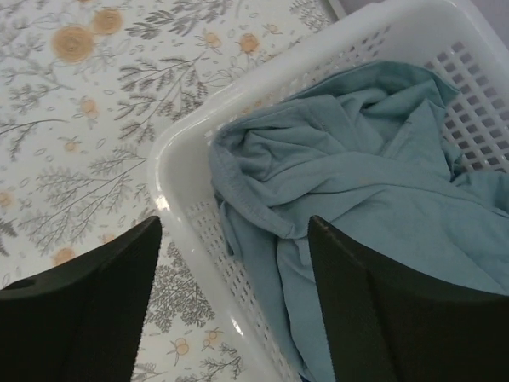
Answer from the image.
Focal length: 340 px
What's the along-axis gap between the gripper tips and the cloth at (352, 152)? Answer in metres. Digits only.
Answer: 0.099
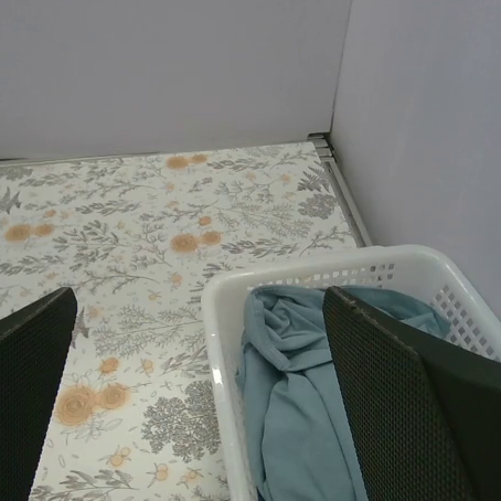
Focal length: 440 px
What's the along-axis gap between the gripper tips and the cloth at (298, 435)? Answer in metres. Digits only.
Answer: 0.023
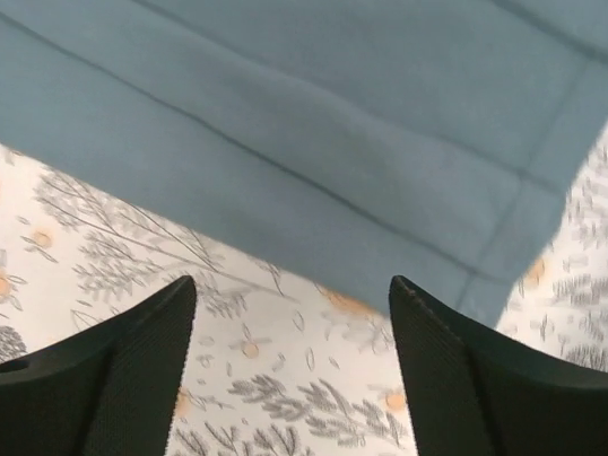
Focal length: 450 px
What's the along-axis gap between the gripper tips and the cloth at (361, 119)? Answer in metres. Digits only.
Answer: 0.101
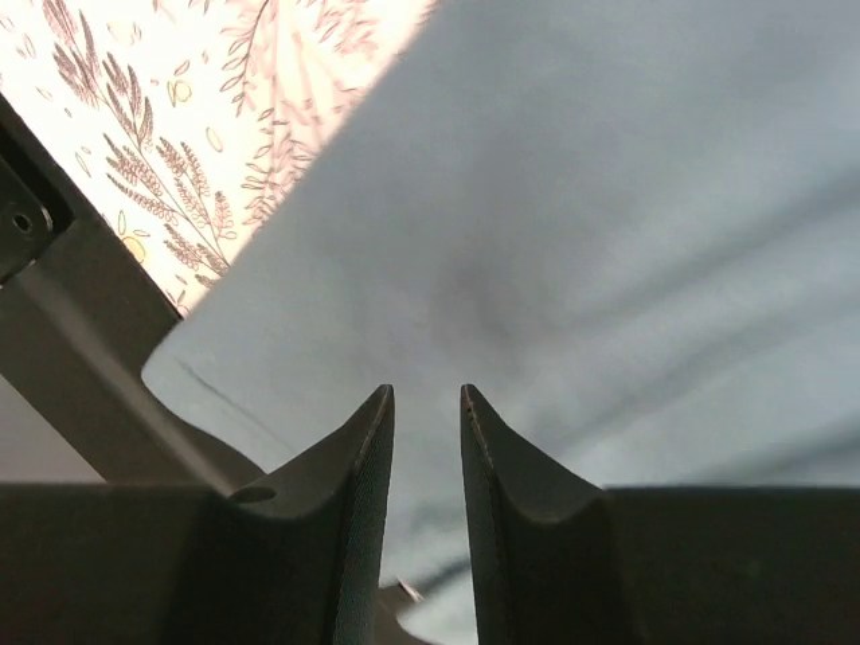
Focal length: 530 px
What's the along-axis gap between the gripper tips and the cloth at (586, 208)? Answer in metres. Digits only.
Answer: 0.042
